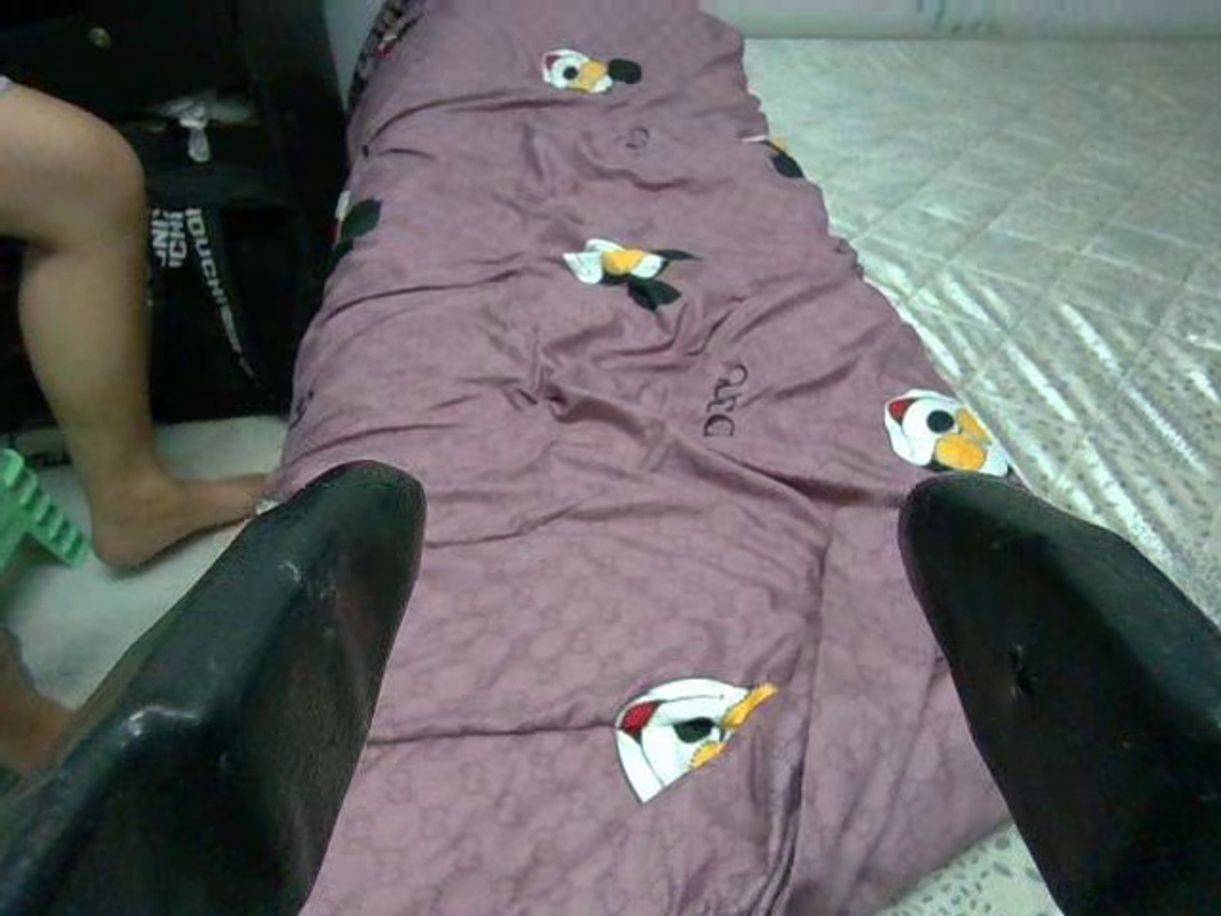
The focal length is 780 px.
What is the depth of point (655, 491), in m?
0.506
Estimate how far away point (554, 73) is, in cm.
101.6
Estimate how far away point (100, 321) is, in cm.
79.5
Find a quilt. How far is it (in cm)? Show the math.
Pixel: (630, 478)
Edge pixels: (283, 458), (897, 458)
Size in pixels = 897 - 283 = 614 px
True size ~ 44.1 cm
Distance from the camera = focal length * true size / size in pixels = 780 * 44.1 / 614 = 56.0 cm
